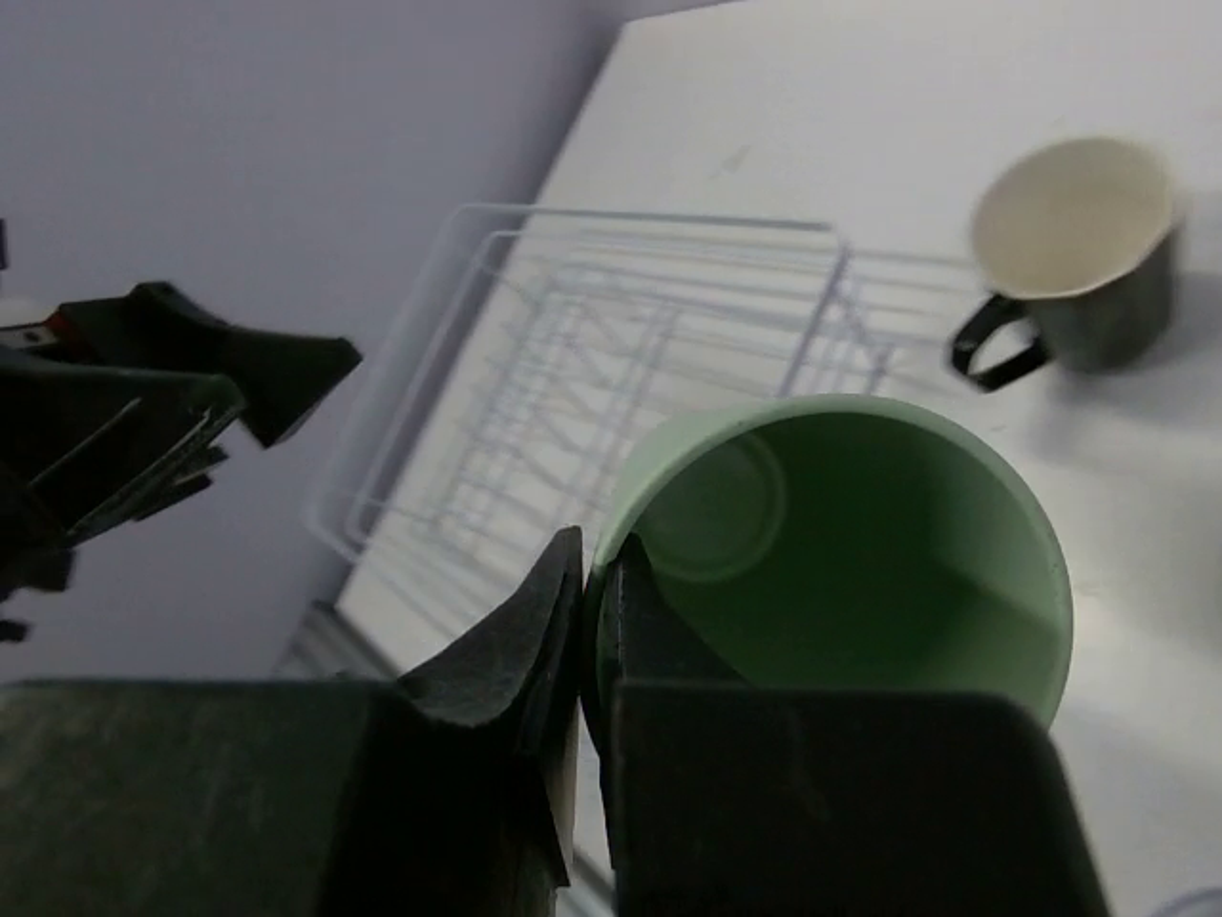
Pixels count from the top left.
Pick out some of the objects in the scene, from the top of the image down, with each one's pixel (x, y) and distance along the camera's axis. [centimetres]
1. black and white mug: [1075, 239], 33.2 cm
2. white wire dish rack: [531, 348], 70.3 cm

